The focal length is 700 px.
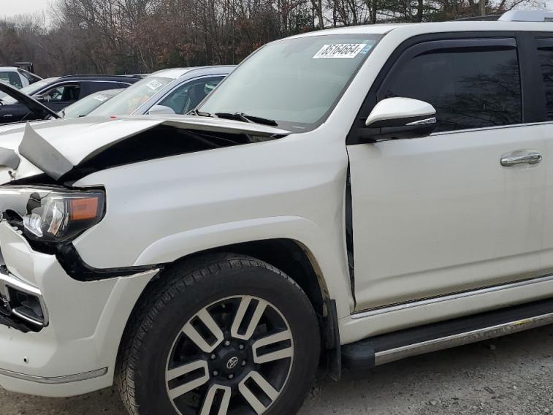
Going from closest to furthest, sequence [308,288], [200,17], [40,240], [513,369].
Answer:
1. [40,240]
2. [308,288]
3. [513,369]
4. [200,17]

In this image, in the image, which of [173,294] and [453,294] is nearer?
[173,294]

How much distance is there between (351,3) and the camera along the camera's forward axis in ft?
91.3

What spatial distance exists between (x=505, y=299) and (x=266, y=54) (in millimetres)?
2076

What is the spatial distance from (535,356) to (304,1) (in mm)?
27357

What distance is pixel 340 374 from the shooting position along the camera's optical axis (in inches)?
130

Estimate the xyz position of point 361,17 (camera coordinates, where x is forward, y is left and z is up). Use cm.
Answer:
(2759, -339, 749)

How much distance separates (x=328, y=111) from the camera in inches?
132

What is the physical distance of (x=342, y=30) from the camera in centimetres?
403

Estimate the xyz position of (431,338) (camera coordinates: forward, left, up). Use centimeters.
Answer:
(346, -79, -67)

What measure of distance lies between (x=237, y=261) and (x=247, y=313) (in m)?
0.24

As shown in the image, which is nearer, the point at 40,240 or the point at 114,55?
the point at 40,240

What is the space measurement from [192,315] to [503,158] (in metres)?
1.82

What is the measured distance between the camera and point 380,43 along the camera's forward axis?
350 centimetres

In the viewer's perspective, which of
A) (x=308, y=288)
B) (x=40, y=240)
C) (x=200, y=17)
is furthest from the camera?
(x=200, y=17)

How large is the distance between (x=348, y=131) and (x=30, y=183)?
4.63 feet

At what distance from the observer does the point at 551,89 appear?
12.7ft

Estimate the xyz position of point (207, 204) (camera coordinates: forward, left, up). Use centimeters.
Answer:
(292, 28, 1)

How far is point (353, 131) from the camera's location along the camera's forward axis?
10.7 ft

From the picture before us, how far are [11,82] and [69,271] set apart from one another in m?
17.3

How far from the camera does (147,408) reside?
2.89 m

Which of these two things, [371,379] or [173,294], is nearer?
[173,294]

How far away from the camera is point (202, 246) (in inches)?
115
